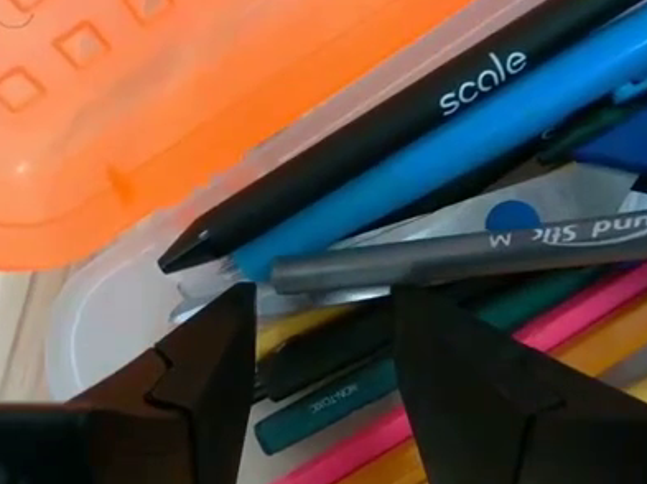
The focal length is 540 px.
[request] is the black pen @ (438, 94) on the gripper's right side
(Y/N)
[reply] Y.
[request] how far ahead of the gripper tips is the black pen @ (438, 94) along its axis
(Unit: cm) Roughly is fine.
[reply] 1
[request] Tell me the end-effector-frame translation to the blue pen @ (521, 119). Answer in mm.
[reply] right by 37, up by 38 and forward by 7
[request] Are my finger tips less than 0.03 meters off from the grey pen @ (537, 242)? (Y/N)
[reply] N.
